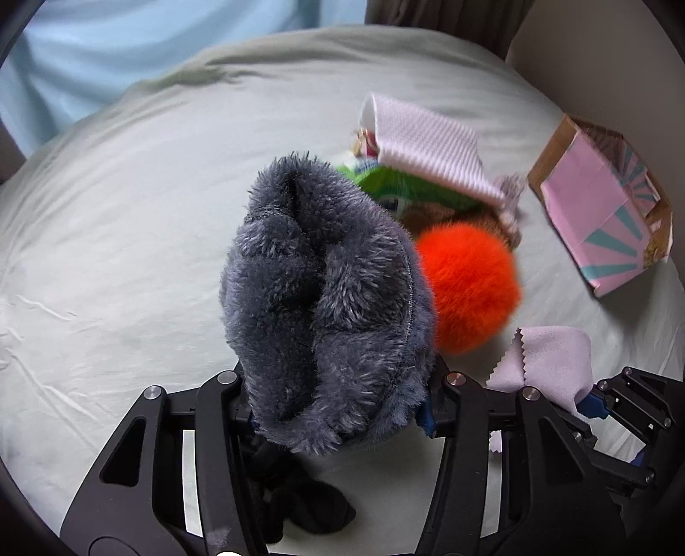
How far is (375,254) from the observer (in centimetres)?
6.7

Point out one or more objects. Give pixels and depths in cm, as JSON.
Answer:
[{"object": "grey fluffy plush", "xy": [325, 294], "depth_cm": 7.0}]

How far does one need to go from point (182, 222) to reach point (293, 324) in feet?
0.49

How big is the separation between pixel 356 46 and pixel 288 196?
43.1 cm

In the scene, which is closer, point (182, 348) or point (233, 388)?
point (233, 388)

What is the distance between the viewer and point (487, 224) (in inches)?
6.67

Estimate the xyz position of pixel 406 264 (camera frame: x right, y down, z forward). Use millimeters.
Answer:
(18, -1, 71)

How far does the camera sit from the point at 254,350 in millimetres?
66

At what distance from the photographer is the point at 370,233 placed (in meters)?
0.07

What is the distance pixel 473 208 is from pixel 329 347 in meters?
0.17

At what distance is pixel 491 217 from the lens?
173mm

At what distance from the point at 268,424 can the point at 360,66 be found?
40.7 cm

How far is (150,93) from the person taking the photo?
0.25 m

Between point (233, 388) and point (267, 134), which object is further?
point (267, 134)

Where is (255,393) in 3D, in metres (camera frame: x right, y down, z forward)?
(-0.024, 0.035, 0.065)

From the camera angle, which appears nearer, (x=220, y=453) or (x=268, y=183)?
(x=220, y=453)

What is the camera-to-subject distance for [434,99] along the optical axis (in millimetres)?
287

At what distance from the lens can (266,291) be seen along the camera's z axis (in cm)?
6.6
